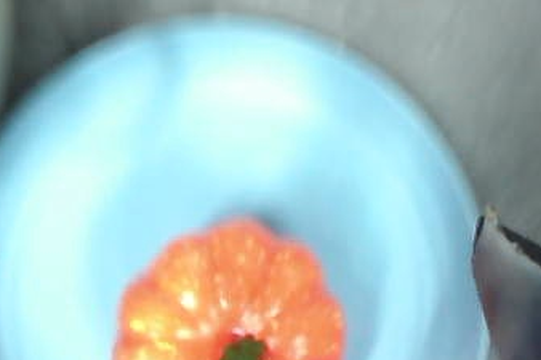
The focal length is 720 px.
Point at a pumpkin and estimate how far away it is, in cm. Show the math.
Location: (231, 322)
Edges: (116, 344), (343, 325)
Apparent size = sqrt((343 - 116)^2 + (344 - 325)^2) = 228 px
Physical size: about 7.3 cm
Distance = focal length * physical size / apparent size = 720 * 7.3 / 228 = 23.1 cm
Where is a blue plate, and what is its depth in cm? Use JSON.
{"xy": [184, 124], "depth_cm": 30.7}
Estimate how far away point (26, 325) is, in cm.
28.2
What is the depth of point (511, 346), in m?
0.12
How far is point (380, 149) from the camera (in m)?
0.29
